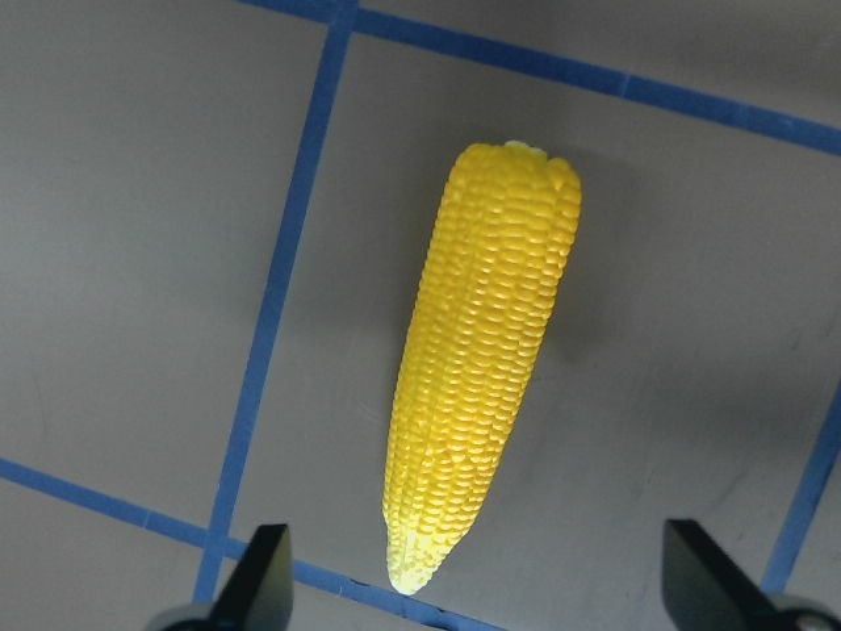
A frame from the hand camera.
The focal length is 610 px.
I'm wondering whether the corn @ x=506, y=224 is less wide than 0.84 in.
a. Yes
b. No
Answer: b. No
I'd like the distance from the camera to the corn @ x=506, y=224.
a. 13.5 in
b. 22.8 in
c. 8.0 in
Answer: c. 8.0 in
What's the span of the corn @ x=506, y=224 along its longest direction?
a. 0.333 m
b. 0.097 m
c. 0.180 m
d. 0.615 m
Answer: c. 0.180 m
